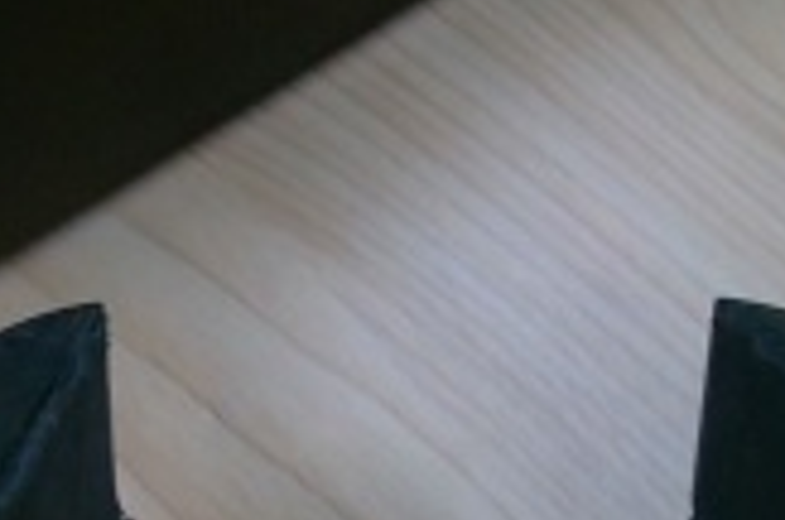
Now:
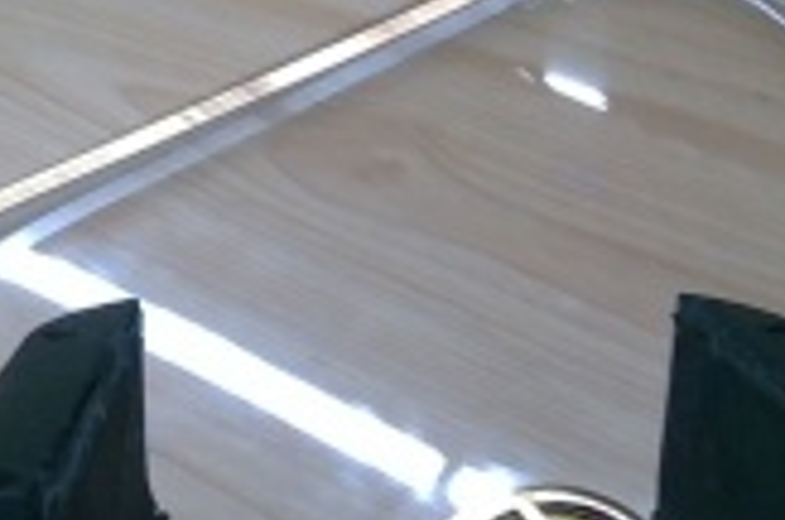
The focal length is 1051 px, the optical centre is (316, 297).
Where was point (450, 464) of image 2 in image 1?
out of view
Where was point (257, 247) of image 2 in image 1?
out of view
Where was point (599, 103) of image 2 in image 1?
out of view
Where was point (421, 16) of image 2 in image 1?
out of view
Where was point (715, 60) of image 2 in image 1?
out of view
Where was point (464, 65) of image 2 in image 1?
out of view
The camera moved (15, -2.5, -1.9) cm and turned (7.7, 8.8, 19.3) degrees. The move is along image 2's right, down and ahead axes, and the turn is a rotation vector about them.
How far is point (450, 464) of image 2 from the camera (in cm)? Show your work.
Same point in image 1: out of view, so can't triangulate
Depth by eye ≈ 16.9 cm
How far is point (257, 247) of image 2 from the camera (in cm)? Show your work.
Same point in image 1: out of view, so can't triangulate
Depth by eye ≈ 19.8 cm
